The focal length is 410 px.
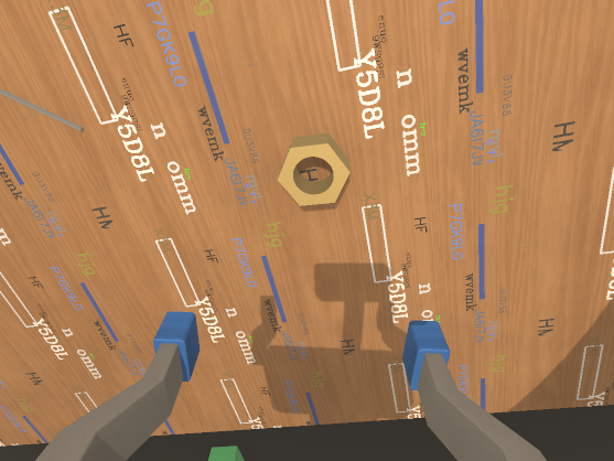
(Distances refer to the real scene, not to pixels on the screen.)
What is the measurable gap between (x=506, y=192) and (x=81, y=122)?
0.915 ft

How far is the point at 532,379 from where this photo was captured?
35.1cm

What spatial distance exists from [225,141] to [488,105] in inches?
6.34

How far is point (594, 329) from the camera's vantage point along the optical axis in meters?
0.318

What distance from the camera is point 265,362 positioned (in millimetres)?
362

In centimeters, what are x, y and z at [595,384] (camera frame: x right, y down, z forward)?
(24.4, 13.0, 34.8)

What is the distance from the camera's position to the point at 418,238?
288mm

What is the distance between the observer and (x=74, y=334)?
36.1 cm

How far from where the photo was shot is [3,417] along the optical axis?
434 mm

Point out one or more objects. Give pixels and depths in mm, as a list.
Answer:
- nut (314, 188): 261 mm
- hex key (22, 102): 253 mm

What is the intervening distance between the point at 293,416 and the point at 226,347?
4.18 inches

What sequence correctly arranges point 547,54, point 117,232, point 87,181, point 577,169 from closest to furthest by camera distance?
point 547,54
point 577,169
point 87,181
point 117,232

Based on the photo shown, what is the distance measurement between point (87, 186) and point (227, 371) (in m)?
0.199

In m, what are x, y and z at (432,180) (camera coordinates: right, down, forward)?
(0.081, -0.032, 0.265)

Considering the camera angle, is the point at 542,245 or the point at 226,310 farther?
the point at 226,310

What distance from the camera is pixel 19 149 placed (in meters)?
0.272

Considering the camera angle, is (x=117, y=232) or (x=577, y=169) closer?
(x=577, y=169)

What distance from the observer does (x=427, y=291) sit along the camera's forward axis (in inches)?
12.23
